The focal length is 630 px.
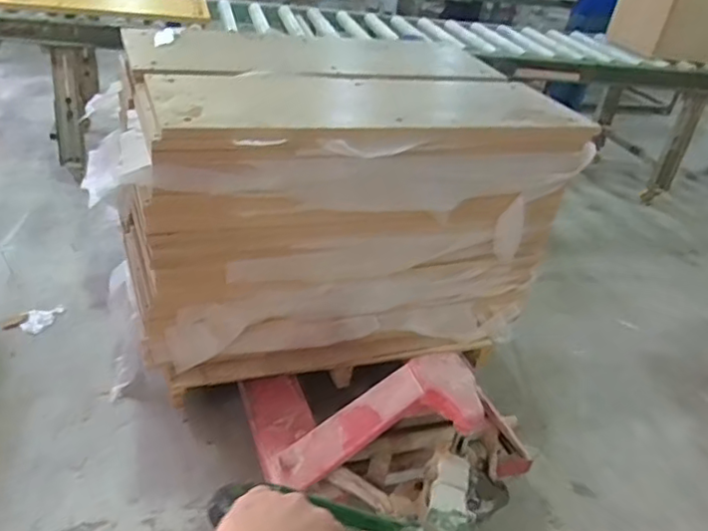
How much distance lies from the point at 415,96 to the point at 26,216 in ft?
5.34

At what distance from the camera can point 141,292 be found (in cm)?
161.3

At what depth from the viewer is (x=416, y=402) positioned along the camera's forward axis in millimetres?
1312

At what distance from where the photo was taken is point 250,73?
168.9cm

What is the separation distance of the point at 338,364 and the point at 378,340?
0.14 meters

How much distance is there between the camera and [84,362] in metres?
1.84

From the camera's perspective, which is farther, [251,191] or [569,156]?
[569,156]

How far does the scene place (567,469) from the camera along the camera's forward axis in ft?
6.19

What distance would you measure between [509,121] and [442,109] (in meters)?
0.19

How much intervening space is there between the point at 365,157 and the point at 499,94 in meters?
0.58

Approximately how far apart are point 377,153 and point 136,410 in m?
0.93

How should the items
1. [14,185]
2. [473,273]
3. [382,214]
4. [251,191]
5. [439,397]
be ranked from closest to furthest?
[439,397], [251,191], [382,214], [473,273], [14,185]

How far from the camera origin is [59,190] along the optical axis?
8.479ft

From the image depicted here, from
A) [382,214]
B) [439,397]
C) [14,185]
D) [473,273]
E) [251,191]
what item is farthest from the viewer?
[14,185]

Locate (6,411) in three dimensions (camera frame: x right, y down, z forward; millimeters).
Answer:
(-959, 405, 1667)

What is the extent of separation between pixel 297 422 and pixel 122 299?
64.5cm

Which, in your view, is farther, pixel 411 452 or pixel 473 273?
pixel 473 273

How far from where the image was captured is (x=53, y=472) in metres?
1.53

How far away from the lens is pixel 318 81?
1775mm

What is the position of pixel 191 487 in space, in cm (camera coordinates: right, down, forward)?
(-41.4, 56.6, 157.5)

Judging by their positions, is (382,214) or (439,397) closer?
(439,397)

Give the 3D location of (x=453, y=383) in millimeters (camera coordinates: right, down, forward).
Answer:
(204, 242, 1316)
